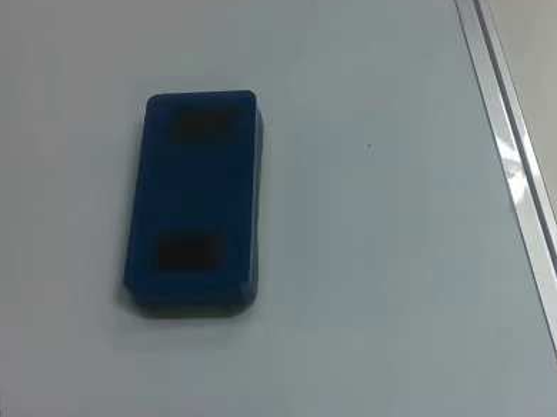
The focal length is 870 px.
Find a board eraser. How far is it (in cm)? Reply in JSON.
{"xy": [194, 202], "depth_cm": 39.7}
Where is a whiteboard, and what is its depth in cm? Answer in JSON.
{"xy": [57, 6], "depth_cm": 50.8}
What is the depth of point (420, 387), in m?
0.364
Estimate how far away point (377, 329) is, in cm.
38.1
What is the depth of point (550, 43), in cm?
48.8
